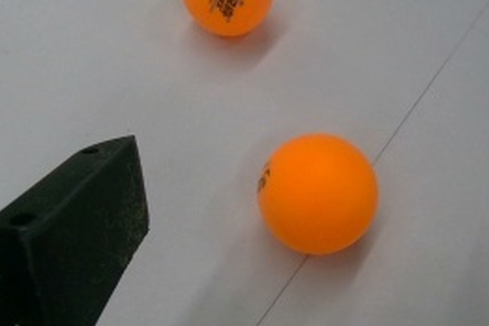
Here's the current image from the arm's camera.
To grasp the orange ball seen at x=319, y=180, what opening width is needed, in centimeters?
Roughly 4 centimeters.
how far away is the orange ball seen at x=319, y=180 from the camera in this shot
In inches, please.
It's roughly 5 inches from the lens.
